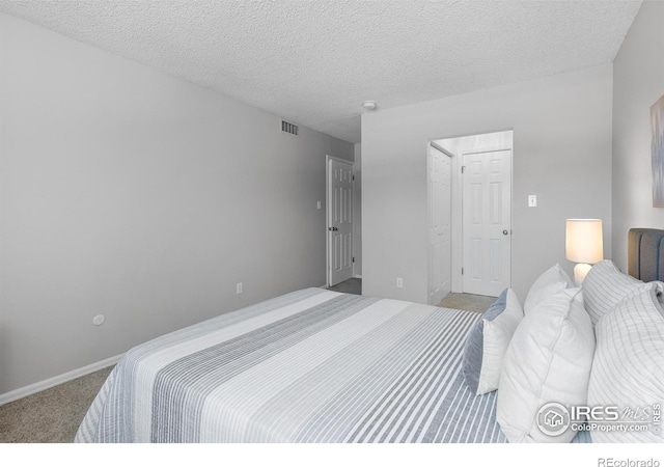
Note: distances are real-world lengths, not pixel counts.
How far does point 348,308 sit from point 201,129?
2336 millimetres

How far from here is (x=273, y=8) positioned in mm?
1989

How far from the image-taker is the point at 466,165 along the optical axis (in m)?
4.52

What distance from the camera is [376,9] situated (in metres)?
2.01

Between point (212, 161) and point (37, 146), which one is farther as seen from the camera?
point (212, 161)

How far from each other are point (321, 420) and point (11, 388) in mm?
2338

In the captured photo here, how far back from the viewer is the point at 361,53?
253 cm

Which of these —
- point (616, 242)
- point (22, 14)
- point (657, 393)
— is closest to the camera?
point (657, 393)

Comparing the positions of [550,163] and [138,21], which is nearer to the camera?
[138,21]

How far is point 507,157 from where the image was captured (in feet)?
13.8

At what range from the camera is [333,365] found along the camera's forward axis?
1.31m

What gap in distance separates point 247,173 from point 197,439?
297 centimetres

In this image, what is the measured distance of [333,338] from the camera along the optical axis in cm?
158

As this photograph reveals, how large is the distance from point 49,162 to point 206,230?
1336 millimetres

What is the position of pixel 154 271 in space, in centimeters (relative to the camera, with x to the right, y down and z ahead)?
(-157, 33, 284)

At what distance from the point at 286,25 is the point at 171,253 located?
2126 mm

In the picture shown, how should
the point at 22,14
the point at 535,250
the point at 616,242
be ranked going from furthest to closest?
the point at 535,250, the point at 616,242, the point at 22,14

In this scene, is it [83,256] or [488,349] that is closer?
[488,349]

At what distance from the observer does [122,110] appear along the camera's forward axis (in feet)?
8.51

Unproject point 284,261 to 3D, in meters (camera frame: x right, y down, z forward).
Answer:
(-0.62, 0.36, 4.23)

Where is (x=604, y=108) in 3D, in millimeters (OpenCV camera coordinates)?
(2322, -1066, 2750)

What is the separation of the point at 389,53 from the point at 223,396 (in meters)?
2.57

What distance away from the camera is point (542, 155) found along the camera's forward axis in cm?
301
